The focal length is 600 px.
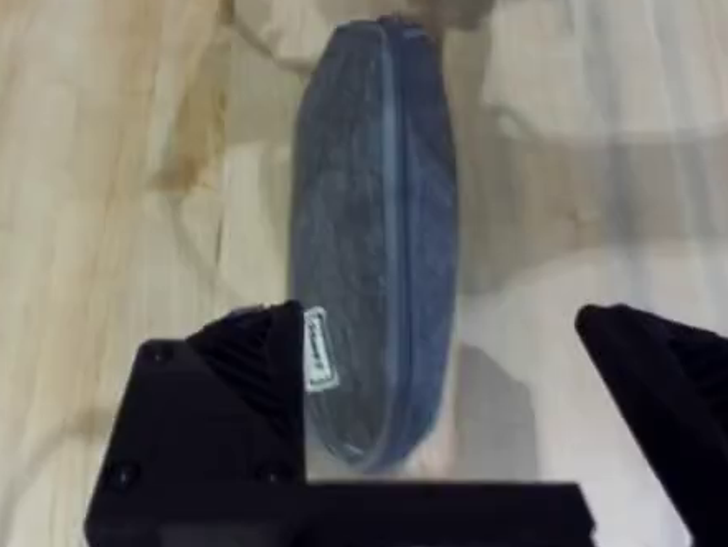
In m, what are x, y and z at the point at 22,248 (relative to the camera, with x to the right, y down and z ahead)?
(-0.192, -0.014, 0.322)

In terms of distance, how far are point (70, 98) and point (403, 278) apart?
25.1 cm

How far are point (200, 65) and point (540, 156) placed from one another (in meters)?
0.220

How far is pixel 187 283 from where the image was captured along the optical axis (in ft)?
1.078

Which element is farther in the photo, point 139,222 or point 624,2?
point 624,2

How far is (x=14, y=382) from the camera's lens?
0.984ft

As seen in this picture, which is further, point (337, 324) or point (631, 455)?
point (631, 455)

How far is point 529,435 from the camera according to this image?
12.96 inches

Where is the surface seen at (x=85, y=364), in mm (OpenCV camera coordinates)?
(-149, 48, 308)

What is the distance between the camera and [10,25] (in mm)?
365

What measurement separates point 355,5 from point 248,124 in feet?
0.375

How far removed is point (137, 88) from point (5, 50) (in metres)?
0.089

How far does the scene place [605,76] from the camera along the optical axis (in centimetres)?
40.6

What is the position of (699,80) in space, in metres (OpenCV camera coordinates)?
(0.217, -0.126, 0.414)

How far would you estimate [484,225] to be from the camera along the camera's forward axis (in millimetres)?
363

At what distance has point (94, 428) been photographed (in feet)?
0.981

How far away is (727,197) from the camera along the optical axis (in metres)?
0.389

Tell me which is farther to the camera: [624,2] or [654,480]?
[624,2]

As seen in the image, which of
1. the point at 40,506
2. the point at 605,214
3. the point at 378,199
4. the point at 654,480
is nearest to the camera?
the point at 378,199

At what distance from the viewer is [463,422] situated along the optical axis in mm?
326

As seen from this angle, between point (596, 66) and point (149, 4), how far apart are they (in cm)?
29.5

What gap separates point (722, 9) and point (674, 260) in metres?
0.194

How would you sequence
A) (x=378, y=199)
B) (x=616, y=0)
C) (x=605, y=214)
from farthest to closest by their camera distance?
(x=616, y=0) → (x=605, y=214) → (x=378, y=199)
